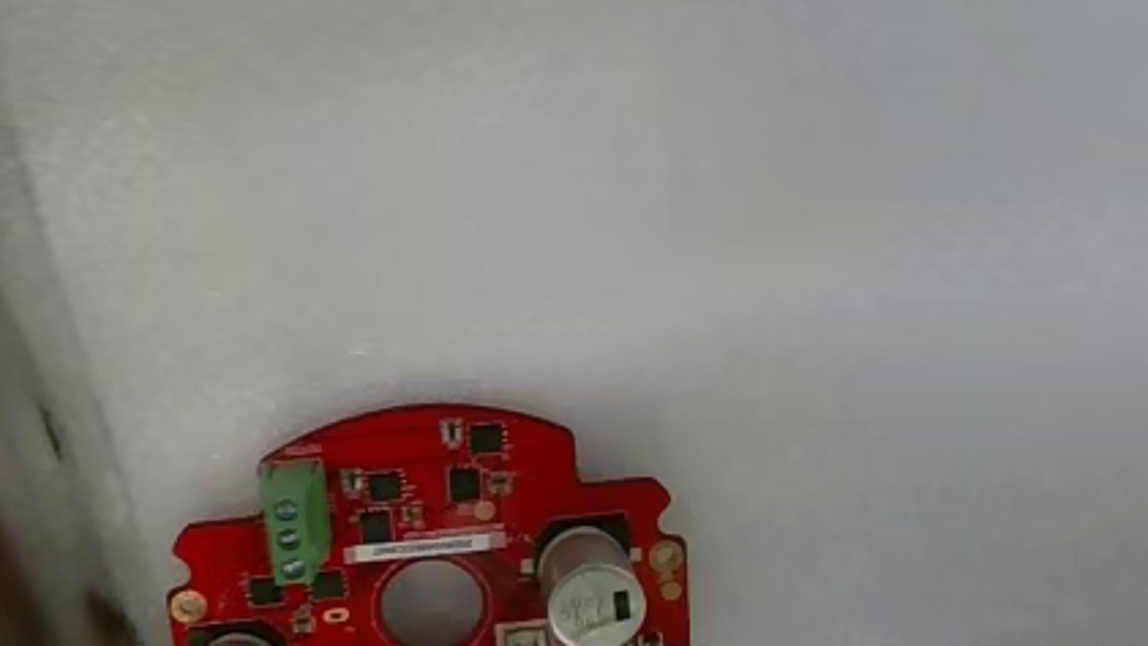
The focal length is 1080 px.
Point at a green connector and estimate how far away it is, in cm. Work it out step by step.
Location: (295, 505)
Opposite edges: (289, 465), (305, 581)
Span in the image = √((305 − 289)² + (581 − 465)²) = 117 px
Real span ≈ 2.0 cm
Distance from the camera = focal length × real span ÷ span in the image = 1080 × 2.0 ÷ 117 = 18.5 cm
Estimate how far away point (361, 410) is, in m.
0.182
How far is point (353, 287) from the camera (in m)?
0.174
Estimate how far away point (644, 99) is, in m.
0.169
